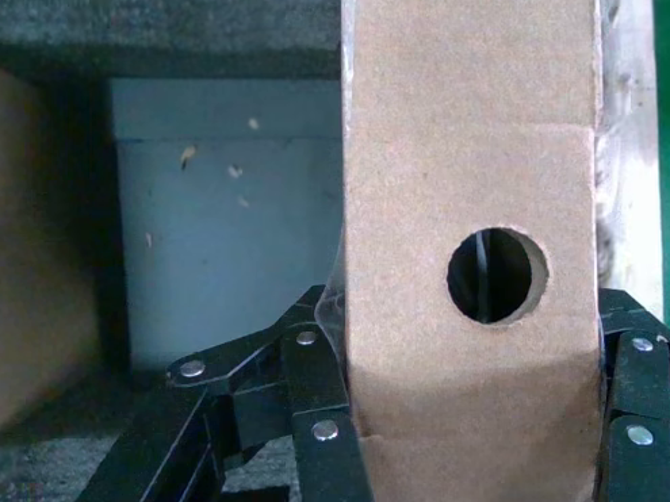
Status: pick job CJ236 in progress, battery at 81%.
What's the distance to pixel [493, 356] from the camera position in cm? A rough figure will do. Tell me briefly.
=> 12 cm.
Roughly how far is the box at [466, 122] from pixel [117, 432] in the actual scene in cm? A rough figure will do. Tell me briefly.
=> About 32 cm apart.
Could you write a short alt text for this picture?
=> A black robotic gripper straddles a brown cardboard piece with a round hole, beside a blue-grey surface dotted with small pale specks.
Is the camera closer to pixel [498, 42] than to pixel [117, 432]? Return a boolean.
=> true
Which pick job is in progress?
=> CJ236
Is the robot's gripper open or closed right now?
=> The gripper is partly open, with its fingers on either side of a cardboard object.
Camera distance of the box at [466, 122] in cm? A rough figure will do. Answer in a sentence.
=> It's roughly 11 cm from the lens.
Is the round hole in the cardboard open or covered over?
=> Open
